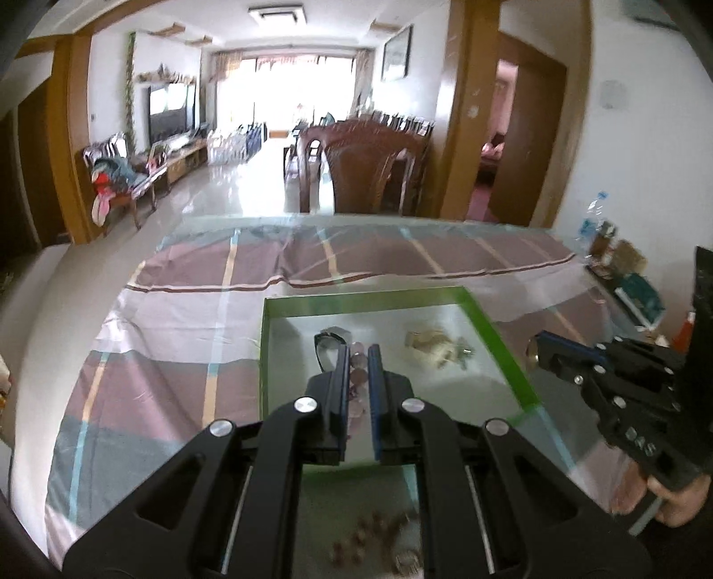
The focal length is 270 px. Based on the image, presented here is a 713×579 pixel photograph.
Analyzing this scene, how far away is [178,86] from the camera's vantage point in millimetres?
2930

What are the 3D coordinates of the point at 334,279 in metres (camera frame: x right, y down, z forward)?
(-0.039, -0.005, 0.474)

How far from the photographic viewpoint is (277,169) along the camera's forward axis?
3.779 metres

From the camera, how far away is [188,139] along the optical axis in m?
3.645

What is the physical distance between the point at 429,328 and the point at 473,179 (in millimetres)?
2179

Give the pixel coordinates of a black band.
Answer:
(332, 341)

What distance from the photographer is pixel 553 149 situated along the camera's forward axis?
2.005 m

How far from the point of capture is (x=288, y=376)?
1.014 feet

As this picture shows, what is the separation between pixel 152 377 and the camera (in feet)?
0.874

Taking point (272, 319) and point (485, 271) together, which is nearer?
point (272, 319)

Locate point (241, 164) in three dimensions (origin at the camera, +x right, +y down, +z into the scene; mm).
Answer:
(-1917, -1953, 3948)

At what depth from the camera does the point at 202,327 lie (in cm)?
35.3

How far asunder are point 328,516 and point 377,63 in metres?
5.861

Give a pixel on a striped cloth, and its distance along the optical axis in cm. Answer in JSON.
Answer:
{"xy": [187, 356], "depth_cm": 30.9}

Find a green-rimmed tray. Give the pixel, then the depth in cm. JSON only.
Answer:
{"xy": [356, 297], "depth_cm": 34.5}

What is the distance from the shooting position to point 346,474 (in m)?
0.224

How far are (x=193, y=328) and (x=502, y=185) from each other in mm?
3471

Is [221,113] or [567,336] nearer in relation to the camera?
[567,336]

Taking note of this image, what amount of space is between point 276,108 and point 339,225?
219.22 inches

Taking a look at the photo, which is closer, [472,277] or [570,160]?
[472,277]
